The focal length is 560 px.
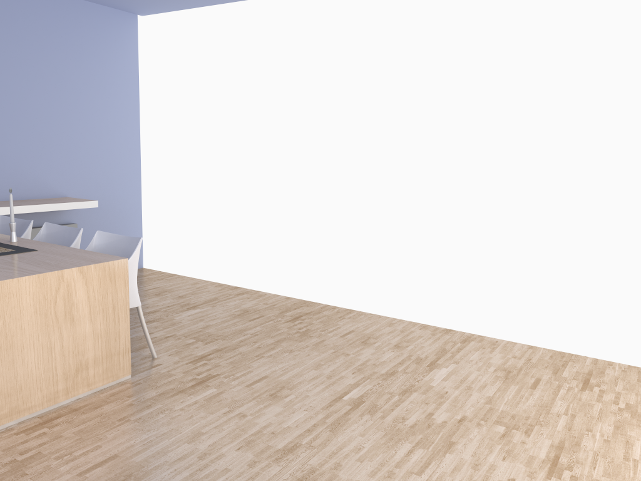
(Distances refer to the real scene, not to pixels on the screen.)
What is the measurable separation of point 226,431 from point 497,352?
2068mm

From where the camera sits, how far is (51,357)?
282 centimetres

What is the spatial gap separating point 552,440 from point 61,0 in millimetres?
5291

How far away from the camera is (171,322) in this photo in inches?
170

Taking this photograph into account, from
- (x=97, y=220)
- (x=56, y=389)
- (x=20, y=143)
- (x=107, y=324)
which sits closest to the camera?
(x=56, y=389)

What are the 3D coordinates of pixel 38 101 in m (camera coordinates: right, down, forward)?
(-2.54, -1.26, 5.01)

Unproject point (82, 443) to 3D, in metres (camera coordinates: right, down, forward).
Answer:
(-1.09, 0.93, 2.54)

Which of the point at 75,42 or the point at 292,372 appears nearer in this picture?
the point at 292,372

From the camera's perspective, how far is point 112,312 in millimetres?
3113

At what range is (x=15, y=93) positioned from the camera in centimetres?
483

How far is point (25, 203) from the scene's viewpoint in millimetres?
4717

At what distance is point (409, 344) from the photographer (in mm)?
3990

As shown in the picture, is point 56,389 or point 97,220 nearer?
point 56,389

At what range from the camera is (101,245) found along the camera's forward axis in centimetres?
365

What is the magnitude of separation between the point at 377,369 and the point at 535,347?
4.25ft

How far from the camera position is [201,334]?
13.4ft

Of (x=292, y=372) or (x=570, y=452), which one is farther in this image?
(x=292, y=372)

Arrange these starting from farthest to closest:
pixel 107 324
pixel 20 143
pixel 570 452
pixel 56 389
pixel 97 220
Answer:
1. pixel 97 220
2. pixel 20 143
3. pixel 107 324
4. pixel 56 389
5. pixel 570 452

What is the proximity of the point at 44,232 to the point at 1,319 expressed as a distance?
1523 mm

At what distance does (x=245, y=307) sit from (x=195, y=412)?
1.95m

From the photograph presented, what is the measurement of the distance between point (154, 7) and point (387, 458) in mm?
4840

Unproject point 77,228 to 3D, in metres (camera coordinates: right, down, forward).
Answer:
(-1.68, -0.08, 3.84)

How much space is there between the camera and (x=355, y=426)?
2.78 m
